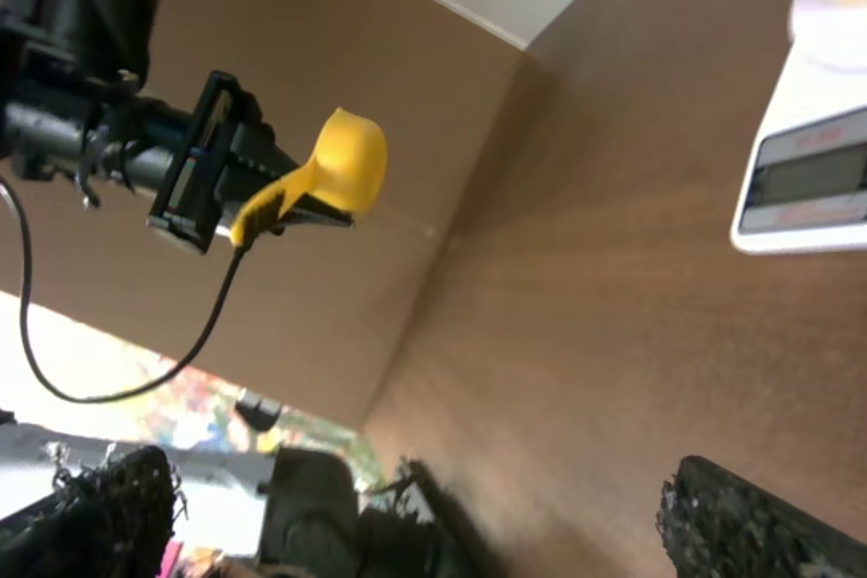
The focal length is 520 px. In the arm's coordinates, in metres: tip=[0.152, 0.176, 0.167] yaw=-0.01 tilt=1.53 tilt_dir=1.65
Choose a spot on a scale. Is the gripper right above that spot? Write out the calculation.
Scale: at (842, 191)
Where the gripper would land: below the image
Gap right in the image ≈ 0.084 m
Gap up in the image ≈ 0.157 m
Image right, in the arm's axes = (cos(yaw), sin(yaw)) = (cos(-0.01), sin(-0.01)) = (1.000, -0.010)
Image up, in the arm's axes = (-sin(yaw), cos(yaw)) = (0.010, 1.000)
Move = gap right × image right + gap up × image up = 0.084 × (1.000, -0.010) + 0.157 × (0.010, 1.000) = (0.086, 0.156) m
Target = tip + move = (0.152, 0.176) + (0.086, 0.156) = (0.238, 0.332) m
Distance to move = √(0.086² + 0.156²) = 0.178 m
Lined up (within 0.02 m)? 0.178 ≥ 0.02, so no
